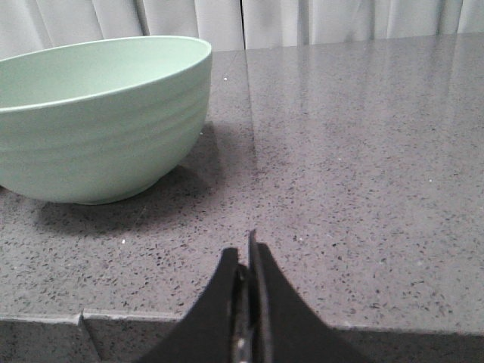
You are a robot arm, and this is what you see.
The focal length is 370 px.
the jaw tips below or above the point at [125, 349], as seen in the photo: above
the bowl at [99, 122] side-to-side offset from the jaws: left 8.1 cm
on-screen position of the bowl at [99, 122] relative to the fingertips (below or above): above
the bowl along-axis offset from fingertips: 10.4 cm
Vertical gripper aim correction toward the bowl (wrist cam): up
